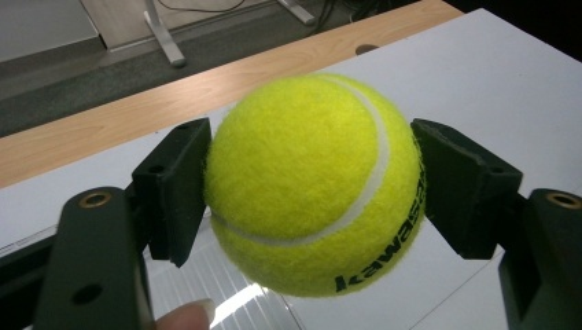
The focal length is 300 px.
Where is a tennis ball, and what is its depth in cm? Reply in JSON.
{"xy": [313, 189], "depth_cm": 7.7}
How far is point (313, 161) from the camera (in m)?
0.08
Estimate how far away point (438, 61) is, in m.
0.44
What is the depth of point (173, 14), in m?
1.76
